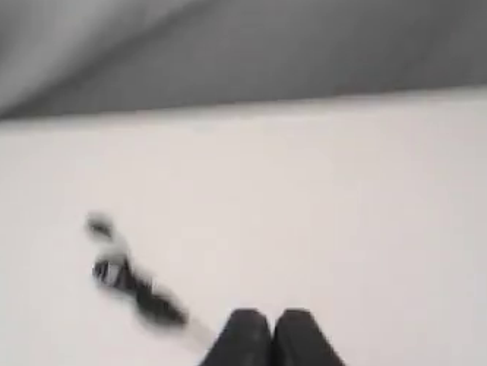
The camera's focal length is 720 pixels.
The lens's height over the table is 41 cm.
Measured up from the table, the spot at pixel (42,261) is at 0 cm.
